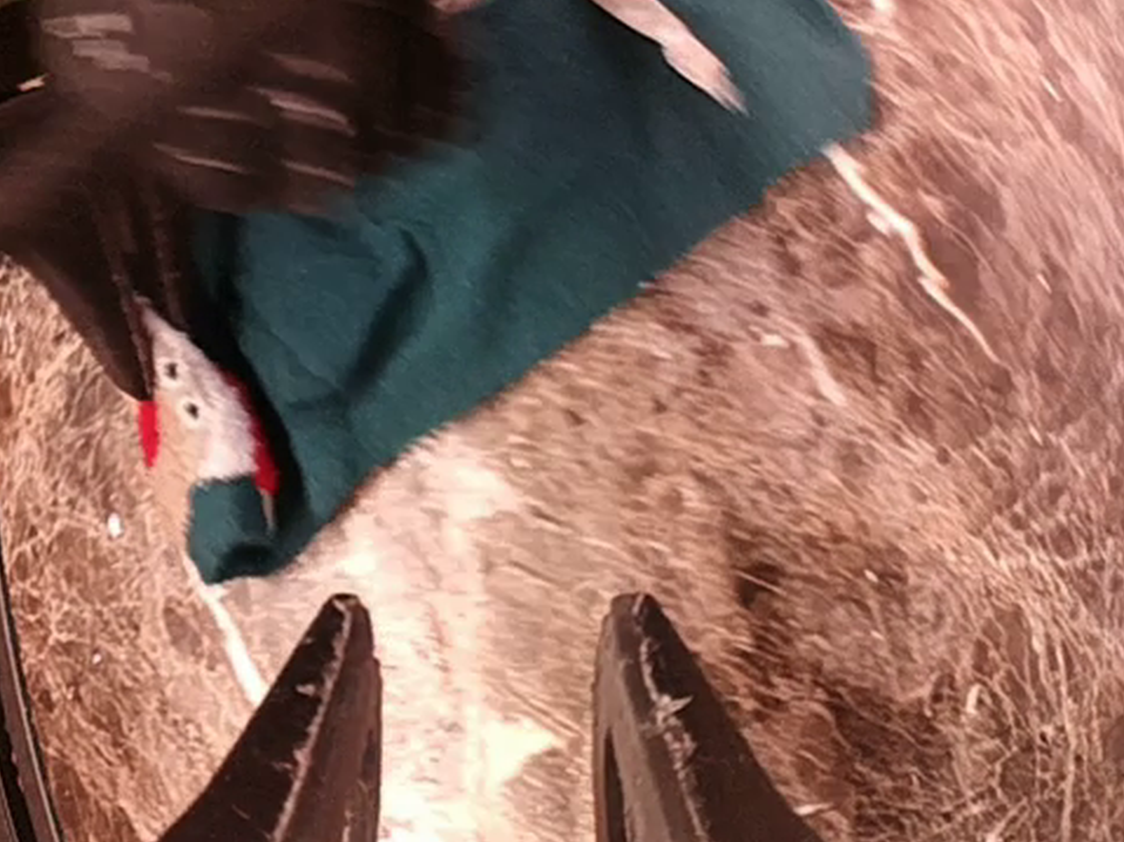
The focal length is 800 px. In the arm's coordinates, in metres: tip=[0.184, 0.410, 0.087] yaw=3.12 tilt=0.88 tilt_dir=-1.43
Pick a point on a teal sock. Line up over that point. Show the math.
Teal sock: at (381, 317)
Where the gripper would land: (568, 606)
Offset right in the picture ≈ -0.036 m
Offset up in the picture ≈ 0.059 m
Picture right, in the arm's axes = (cos(yaw), sin(yaw)) = (cos(3.12), sin(3.12)) = (-1.000, 0.022)
Picture up, in the arm's axes = (-sin(yaw), cos(yaw)) = (-0.022, -1.000)
Move = offset right · picture right + offset up · picture up = -0.036 · (-1.000, 0.022) + 0.059 · (-0.022, -1.000) = (0.035, -0.060) m
Target = tip + move = (0.184, 0.410) + (0.035, -0.060) = (0.219, 0.350) m
Distance to move = √(0.035² + (-0.060)²) = 0.069 m
Lined up before moving (within 0.02 m)? 0.069 ≥ 0.02, so no
